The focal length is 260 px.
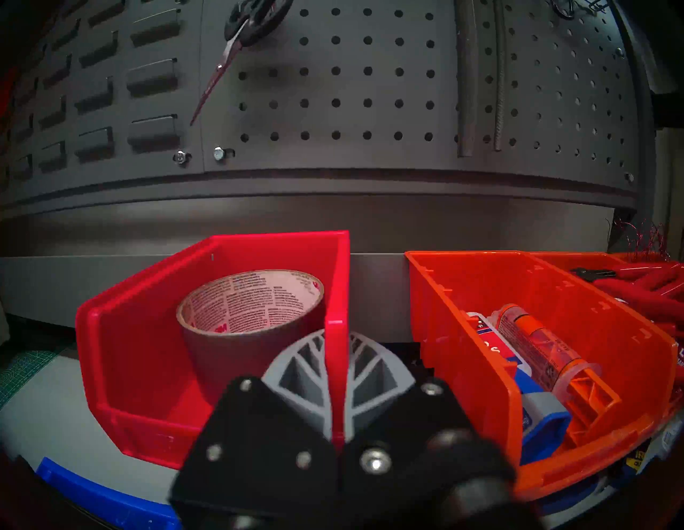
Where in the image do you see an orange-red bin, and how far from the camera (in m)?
[480, 303], 0.205 m

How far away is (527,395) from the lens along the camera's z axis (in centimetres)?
9.3

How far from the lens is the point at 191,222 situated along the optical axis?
1.104 feet

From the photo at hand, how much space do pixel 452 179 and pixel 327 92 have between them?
127 millimetres

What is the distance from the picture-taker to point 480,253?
0.20m

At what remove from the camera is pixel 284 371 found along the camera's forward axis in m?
0.08

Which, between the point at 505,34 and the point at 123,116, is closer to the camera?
the point at 505,34

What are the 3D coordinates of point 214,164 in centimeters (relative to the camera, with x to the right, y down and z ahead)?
(-10.6, -8.5, 21.4)

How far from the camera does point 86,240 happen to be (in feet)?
1.11

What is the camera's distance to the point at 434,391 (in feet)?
0.21

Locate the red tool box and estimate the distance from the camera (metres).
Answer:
(148, 351), 0.125 metres

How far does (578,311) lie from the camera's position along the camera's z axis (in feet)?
0.43

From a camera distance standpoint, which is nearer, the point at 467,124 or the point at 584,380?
the point at 584,380

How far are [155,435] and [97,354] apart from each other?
0.143ft

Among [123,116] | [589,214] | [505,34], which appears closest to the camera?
[505,34]

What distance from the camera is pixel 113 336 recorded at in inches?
4.13

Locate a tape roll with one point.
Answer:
[252,307]

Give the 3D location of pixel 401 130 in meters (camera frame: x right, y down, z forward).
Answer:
(0.052, -0.108, 0.204)

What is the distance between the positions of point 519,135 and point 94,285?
417mm

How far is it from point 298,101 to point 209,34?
0.324ft
